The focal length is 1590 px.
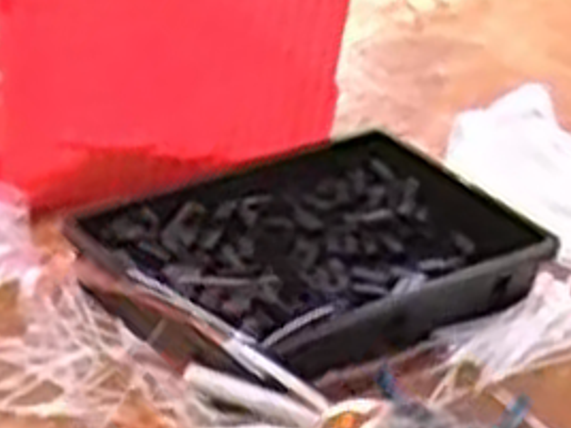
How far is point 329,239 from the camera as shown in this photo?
141.9 centimetres

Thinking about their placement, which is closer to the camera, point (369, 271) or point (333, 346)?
point (333, 346)

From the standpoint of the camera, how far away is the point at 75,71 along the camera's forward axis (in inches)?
54.90

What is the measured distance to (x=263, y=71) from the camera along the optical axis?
1.514 meters

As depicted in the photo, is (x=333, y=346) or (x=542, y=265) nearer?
(x=333, y=346)

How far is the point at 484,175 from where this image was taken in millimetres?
1462

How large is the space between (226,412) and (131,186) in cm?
33.0

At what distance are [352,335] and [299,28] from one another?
361 millimetres

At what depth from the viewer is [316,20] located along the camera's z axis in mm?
1516

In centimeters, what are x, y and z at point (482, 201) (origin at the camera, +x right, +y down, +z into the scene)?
(18.5, -1.2, 151.5)

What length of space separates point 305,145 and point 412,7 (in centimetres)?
51.6

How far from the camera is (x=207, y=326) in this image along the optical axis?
120.5cm

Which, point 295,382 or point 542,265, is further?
point 542,265

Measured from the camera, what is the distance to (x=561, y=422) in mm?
1294

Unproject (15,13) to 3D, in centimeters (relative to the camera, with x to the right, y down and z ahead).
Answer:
(-22.6, -16.8, 132.7)

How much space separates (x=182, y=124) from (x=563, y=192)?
1.159 ft

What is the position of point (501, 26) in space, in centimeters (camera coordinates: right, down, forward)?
(26.0, -22.6, 194.5)

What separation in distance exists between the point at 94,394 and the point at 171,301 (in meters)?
0.093

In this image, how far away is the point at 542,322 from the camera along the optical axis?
137.0cm

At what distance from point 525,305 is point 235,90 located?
0.343 m

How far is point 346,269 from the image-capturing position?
139.8cm
